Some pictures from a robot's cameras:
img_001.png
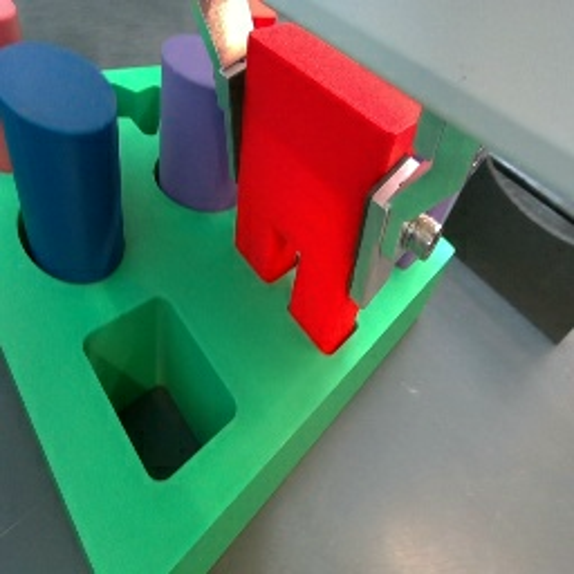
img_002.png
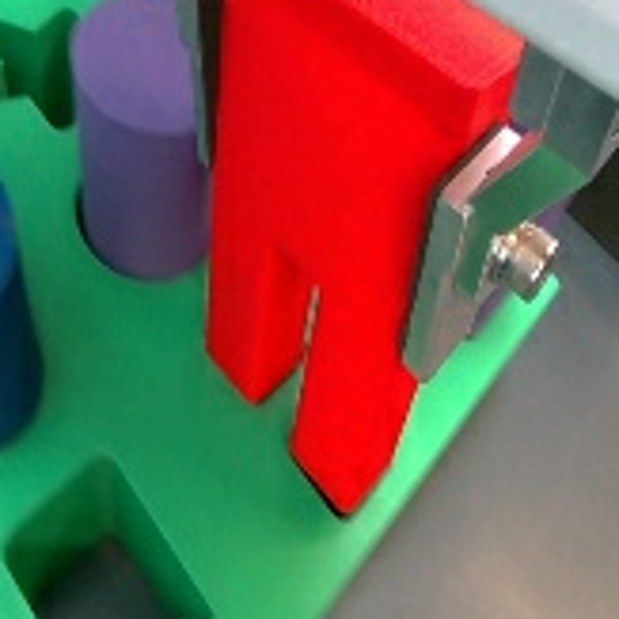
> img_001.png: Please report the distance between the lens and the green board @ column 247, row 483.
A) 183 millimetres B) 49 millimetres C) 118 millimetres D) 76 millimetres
C) 118 millimetres
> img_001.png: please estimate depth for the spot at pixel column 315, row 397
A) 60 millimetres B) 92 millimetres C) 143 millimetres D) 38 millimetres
C) 143 millimetres
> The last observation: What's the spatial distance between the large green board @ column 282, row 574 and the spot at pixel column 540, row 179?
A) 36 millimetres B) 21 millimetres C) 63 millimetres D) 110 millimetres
D) 110 millimetres
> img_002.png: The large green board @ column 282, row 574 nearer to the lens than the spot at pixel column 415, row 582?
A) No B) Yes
B) Yes
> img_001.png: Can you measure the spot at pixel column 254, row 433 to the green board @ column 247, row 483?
14 millimetres
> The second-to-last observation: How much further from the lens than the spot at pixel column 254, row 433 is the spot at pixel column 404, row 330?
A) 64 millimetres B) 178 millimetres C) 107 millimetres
C) 107 millimetres
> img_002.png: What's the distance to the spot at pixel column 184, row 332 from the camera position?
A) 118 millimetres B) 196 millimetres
B) 196 millimetres
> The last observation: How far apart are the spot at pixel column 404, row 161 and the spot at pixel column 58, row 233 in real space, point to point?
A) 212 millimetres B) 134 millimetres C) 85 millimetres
B) 134 millimetres
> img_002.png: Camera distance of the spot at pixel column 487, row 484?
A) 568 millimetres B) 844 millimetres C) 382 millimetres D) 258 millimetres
D) 258 millimetres
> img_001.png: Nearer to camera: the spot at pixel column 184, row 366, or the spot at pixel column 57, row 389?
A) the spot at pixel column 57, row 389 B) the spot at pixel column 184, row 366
A) the spot at pixel column 57, row 389
